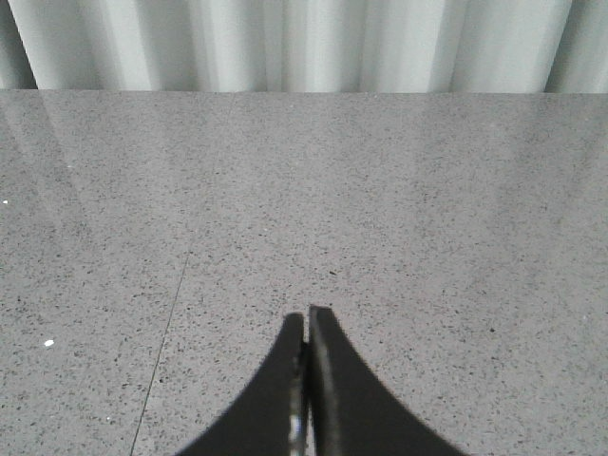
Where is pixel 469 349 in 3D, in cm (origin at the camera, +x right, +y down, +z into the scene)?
(11.9, 9.3, 33.3)

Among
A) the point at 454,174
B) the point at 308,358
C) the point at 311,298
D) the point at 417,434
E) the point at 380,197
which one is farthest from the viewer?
the point at 454,174

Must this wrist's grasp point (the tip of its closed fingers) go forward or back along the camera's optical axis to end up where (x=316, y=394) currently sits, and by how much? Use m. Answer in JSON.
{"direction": "back", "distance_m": 0.026}

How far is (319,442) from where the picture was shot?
8.3 cm

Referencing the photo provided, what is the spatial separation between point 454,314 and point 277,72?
0.449 m

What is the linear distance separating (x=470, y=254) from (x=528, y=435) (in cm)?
16.0

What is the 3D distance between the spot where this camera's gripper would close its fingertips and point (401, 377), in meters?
0.221

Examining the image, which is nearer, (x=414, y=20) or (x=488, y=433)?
(x=488, y=433)

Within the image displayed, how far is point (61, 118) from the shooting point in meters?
0.598

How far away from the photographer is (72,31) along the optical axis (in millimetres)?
634

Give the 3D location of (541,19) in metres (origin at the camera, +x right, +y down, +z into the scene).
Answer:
(0.310, -0.255, 0.609)

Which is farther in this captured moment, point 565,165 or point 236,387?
point 565,165

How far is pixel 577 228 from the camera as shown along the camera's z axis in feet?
1.442

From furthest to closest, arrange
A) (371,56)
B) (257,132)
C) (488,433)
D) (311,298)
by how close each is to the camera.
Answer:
(371,56) → (257,132) → (311,298) → (488,433)

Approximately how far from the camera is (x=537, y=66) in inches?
25.57

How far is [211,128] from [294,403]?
53.7 centimetres

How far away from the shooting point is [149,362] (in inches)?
12.64

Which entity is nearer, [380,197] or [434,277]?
[434,277]

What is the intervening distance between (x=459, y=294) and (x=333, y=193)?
163mm

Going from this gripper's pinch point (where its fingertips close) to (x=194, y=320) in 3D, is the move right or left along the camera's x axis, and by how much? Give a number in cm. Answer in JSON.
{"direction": "left", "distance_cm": 8.2}

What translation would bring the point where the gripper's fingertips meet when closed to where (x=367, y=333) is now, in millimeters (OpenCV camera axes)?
(45, 53, 225)

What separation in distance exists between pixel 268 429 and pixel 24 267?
0.394 metres

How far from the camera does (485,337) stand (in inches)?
13.42

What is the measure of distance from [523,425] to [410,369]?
0.073 meters

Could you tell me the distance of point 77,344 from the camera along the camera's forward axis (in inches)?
13.08

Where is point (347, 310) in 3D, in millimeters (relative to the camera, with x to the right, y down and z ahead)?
(36, 71, 359)

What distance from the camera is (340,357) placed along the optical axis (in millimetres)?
88
